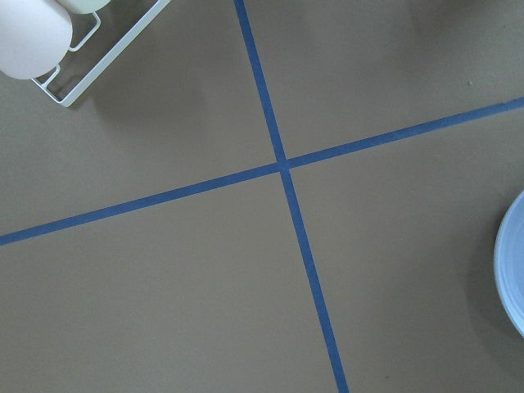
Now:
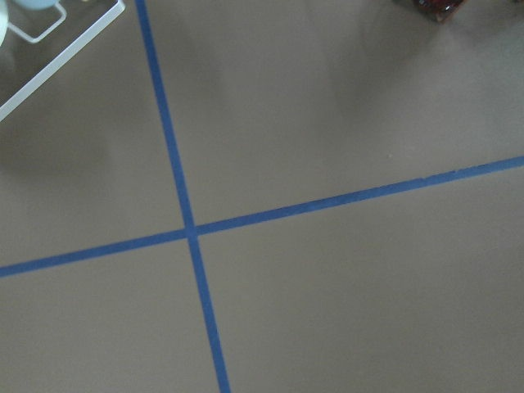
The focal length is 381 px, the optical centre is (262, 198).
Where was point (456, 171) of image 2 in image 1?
out of view
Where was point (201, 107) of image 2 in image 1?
[287, 47]
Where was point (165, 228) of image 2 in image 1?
[259, 162]
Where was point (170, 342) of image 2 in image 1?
[270, 266]
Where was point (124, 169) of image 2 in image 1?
[218, 109]
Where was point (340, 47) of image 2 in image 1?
out of view
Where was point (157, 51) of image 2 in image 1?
out of view
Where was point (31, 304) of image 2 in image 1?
[141, 236]
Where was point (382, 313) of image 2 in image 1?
[470, 233]
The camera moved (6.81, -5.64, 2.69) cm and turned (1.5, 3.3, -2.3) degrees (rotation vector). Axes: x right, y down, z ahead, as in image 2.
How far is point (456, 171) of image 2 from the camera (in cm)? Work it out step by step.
Match in image 1: out of view, so can't triangulate
Estimated depth ≈ 37.0 cm
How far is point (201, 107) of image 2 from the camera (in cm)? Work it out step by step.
Match in image 1: (287, 47)
Lens distortion: small
Corrected for the turn = (287, 47) rotated by (-1.5, -3.3, 2.3) degrees = (271, 59)
Shift in x = 271 − 201 = 70 px
Pixels from centre = 271 − 262 = 9 px
Depth = (focal length × move right − pixels from centre × move ahead) / shift = (381 × 6.81 − 9 × 2.69) / 70 = (2594.61 − 24.21) / 70 = 2570.4 / 70 = 36.7 cm
